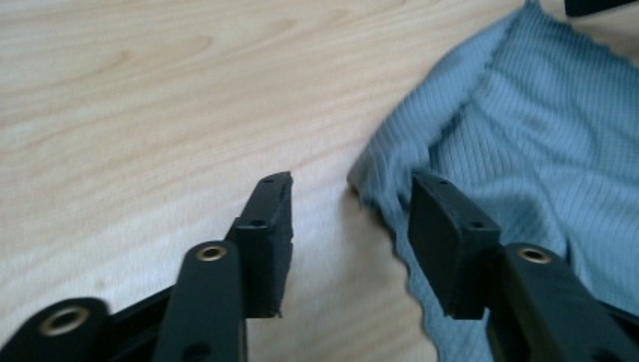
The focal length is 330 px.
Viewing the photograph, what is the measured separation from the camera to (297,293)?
11.0cm

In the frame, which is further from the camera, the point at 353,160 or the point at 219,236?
the point at 353,160

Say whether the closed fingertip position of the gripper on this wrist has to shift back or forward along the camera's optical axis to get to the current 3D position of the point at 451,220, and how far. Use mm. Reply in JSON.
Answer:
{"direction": "back", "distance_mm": 40}

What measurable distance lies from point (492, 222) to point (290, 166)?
0.276 feet

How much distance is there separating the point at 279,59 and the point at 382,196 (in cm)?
10.6

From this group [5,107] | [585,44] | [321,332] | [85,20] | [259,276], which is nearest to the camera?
[259,276]

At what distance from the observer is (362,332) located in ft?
0.344

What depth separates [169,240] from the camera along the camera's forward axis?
115 millimetres

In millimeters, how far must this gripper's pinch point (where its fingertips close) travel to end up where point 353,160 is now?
34

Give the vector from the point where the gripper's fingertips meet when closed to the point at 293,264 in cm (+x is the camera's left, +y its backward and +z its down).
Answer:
(1.9, -0.1, 2.2)

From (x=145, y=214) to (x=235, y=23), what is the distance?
12.6cm

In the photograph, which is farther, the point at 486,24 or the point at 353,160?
the point at 486,24

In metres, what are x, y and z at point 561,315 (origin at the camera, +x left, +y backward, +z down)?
(-0.037, -0.050, 0.021)

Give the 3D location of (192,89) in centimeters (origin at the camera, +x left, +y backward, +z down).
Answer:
(6.1, -15.6, -4.4)

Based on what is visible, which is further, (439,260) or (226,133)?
(226,133)

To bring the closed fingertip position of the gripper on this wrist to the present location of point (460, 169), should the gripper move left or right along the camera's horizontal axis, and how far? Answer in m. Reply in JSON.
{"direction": "right", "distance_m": 0.044}

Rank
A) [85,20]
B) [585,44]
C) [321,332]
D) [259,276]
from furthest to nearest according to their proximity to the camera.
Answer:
[585,44] → [85,20] → [321,332] → [259,276]

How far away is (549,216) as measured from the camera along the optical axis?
103mm

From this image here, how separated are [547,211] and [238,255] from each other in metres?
0.096

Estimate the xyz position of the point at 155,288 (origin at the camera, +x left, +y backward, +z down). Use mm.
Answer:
(53, -106, 35)

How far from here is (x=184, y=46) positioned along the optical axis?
6.82 inches

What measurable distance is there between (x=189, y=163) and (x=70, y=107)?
0.206 feet

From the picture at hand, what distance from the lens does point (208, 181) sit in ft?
0.425

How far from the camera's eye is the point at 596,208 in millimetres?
141

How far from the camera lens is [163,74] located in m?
0.160

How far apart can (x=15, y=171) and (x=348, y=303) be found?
13.4cm

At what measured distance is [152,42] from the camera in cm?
17.2
